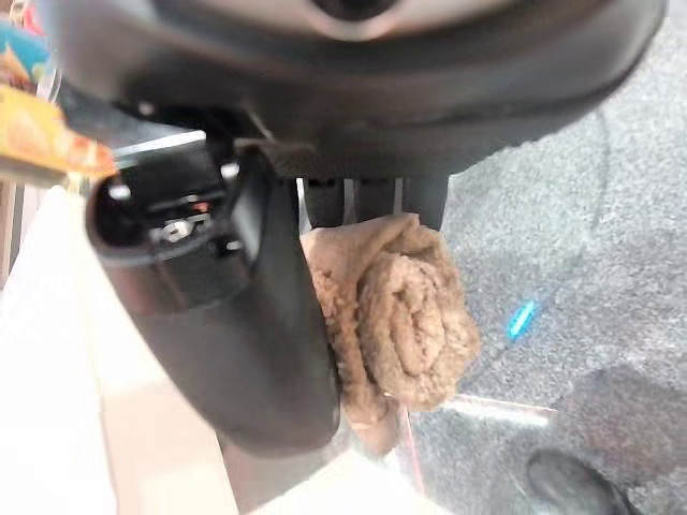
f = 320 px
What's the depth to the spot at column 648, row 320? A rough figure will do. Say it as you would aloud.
Thirty-eight centimetres.
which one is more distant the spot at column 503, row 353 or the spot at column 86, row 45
The spot at column 503, row 353.
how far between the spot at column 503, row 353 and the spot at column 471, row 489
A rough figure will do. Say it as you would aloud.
Nineteen centimetres.
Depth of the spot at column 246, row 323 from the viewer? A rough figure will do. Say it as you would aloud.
Six centimetres.
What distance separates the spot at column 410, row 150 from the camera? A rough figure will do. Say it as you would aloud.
Six centimetres.
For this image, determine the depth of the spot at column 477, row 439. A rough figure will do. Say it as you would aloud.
Forty-four centimetres.
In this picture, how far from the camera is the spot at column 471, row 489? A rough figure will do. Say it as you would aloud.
Forty-three centimetres.
